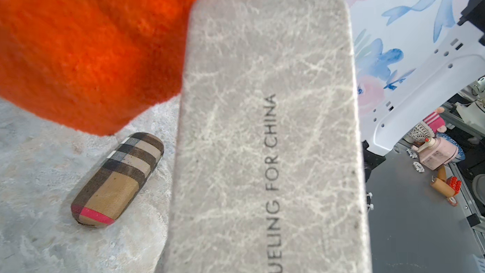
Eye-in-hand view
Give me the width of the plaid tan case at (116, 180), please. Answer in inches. Around 2.5 in, I'd say.
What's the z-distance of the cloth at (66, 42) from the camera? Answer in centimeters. Around 9.1 cm.
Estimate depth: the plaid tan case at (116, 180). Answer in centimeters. It's about 33.1 cm away.
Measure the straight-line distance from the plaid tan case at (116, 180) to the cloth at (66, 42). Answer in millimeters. Close to 283 mm.
